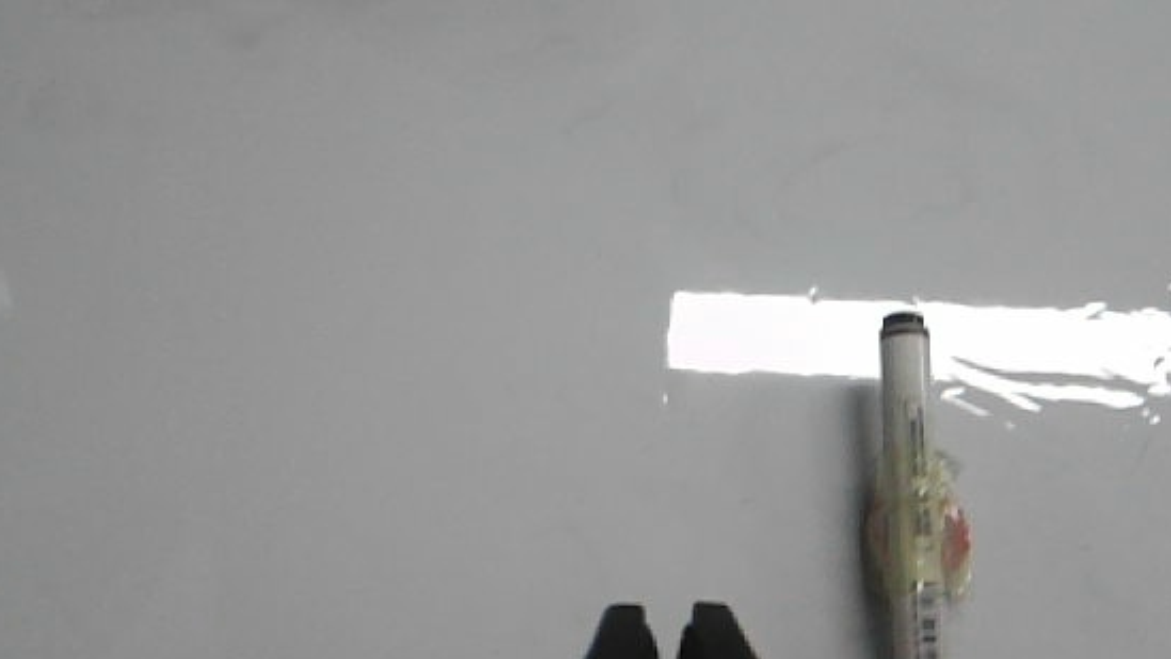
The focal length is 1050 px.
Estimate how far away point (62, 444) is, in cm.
31.4
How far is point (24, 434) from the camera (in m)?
0.315
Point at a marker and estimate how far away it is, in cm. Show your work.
Pixel: (913, 536)
Edge pixels: (882, 564), (942, 560)
Apparent size = √((942 - 882)² + (564 - 560)²) = 60 px
Actual size ≈ 1.7 cm
Depth = focal length × actual size / apparent size = 1050 × 1.7 / 60 = 29.8 cm
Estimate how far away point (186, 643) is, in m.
0.294
